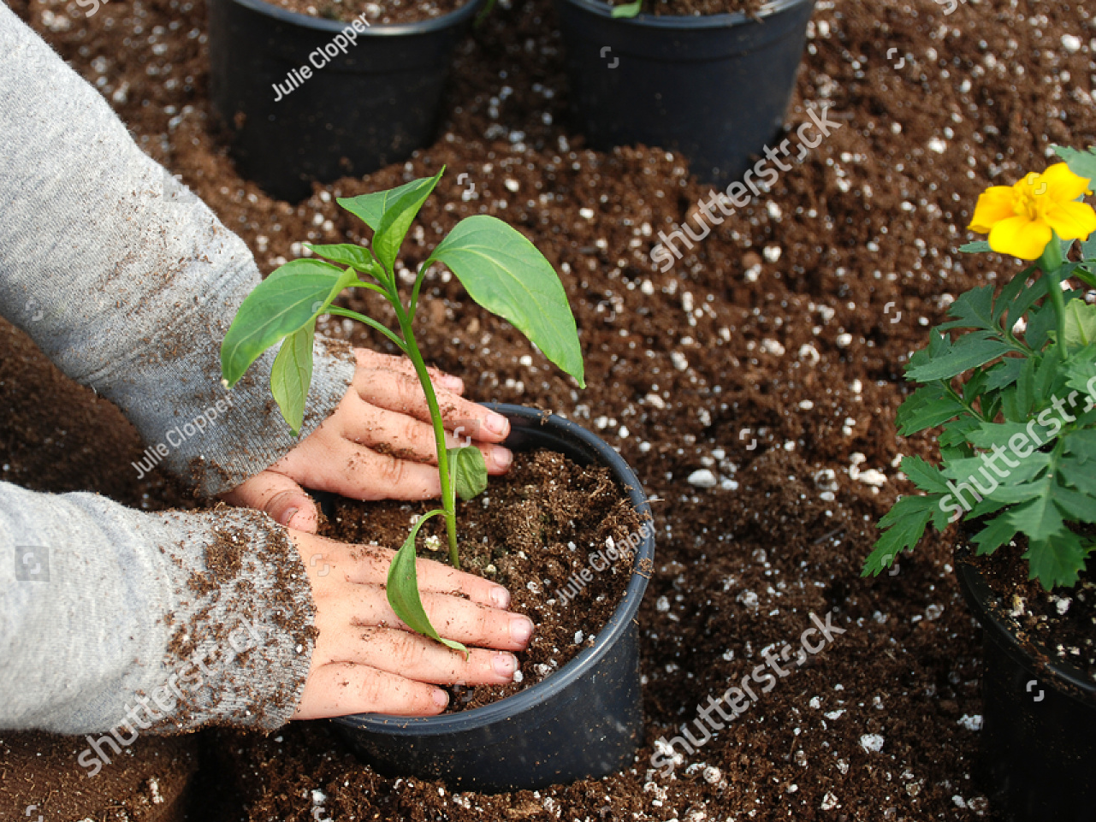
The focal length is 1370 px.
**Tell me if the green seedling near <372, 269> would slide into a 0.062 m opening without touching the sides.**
No

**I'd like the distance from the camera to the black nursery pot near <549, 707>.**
Around 0.566 m

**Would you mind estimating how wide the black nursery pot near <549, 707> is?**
Around 0.150 m

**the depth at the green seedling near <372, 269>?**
Around 0.510 m

